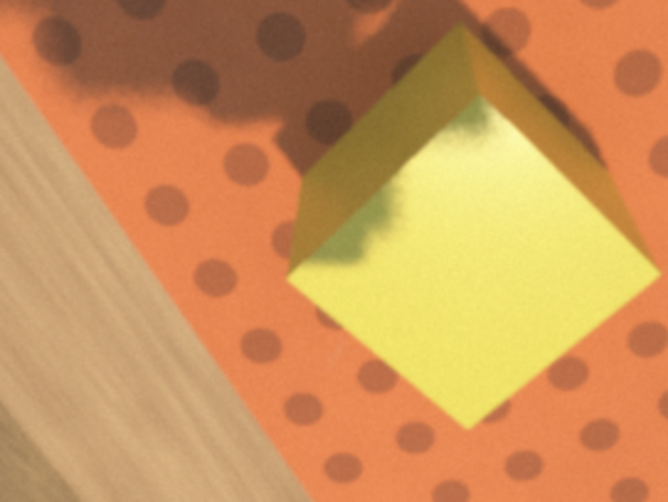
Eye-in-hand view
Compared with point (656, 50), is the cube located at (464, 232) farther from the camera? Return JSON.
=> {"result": false}
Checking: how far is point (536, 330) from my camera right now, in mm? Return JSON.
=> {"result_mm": 202}
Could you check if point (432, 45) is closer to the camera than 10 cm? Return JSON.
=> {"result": false}
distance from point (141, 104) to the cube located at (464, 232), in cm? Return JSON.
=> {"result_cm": 8.2}
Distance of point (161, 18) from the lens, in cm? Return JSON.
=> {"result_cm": 22.8}
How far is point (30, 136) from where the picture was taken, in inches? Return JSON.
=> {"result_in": 9.5}
